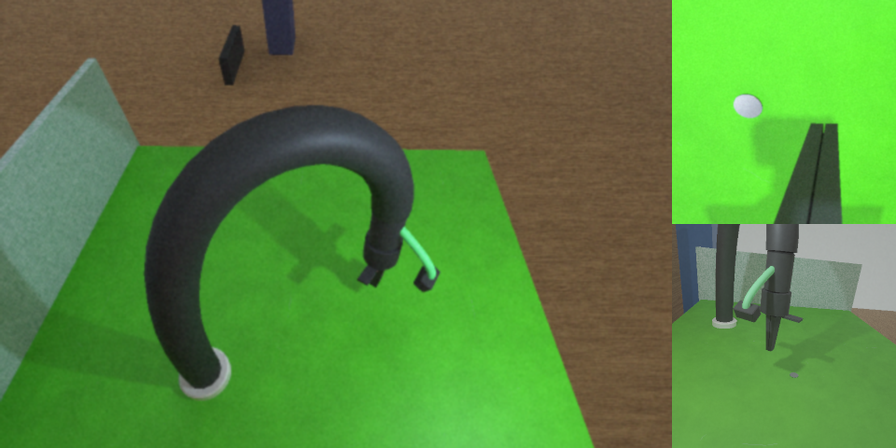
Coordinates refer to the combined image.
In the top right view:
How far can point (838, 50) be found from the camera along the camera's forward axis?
0.538 feet

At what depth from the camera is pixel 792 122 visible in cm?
20.7

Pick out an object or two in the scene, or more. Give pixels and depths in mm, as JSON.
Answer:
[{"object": "coin", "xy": [748, 105], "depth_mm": 203}]

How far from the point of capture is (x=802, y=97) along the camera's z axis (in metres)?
0.192

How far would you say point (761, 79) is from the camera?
0.189 meters

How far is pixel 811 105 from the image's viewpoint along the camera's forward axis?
7.64 inches
